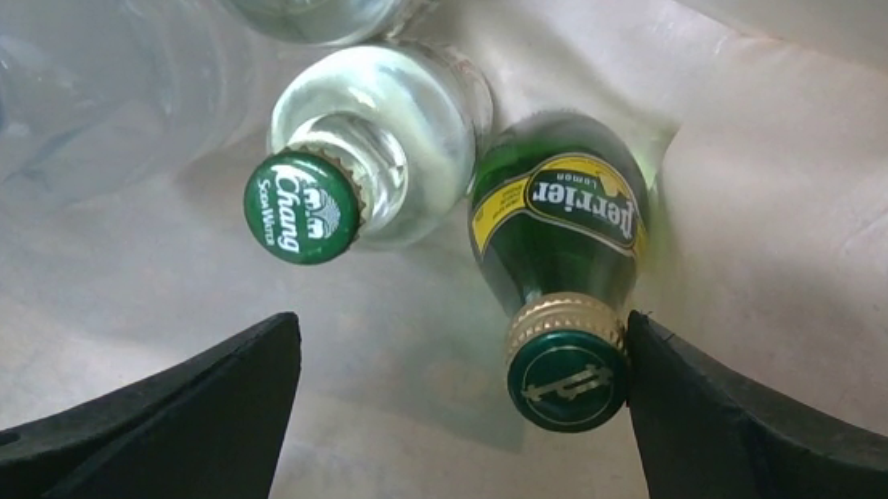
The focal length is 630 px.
[request] If I tell you to grab whichever is farther left in the image, which do you take, the beverage bottle @ (378, 129) or the green Perrier bottle @ (559, 190)?
[reply] the beverage bottle
[request] Does moving the beverage bottle @ (378, 129) leftward, as the camera sees it, eat into the gap between it and the green Perrier bottle @ (559, 190)?
[reply] no
